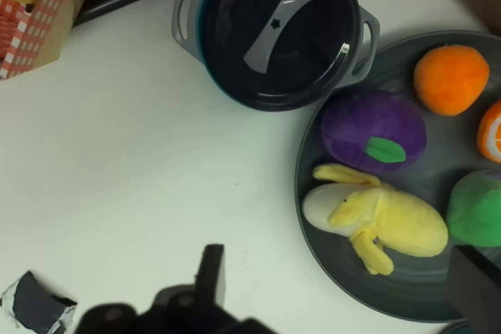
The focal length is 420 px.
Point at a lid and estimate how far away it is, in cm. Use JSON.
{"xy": [289, 52], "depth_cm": 29.0}
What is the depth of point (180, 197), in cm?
40.0
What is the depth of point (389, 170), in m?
0.331
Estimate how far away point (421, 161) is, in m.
0.378
